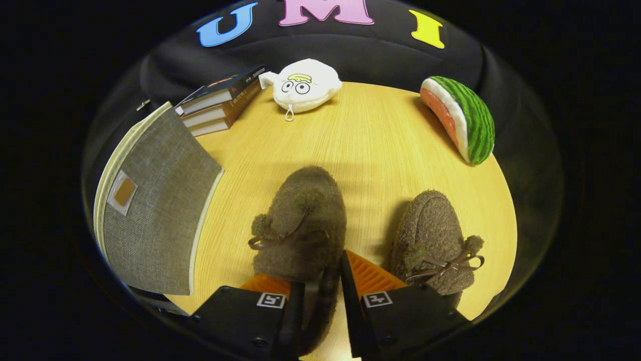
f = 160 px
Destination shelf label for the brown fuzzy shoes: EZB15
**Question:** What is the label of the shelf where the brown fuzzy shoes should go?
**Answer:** The brown fuzzy shoes should go to the shelf labelled EZB15.

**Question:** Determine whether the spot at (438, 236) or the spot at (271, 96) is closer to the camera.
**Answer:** The spot at (438, 236)

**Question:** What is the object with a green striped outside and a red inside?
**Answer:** It is a plush watermelon slice.

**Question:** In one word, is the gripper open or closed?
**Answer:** Open

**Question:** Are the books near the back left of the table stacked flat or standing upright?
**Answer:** Stacked flat

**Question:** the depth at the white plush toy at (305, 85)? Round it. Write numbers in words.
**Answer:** Twenty-seven centimetres

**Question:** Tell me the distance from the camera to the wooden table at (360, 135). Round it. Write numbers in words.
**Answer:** Twenty-eight centimetres

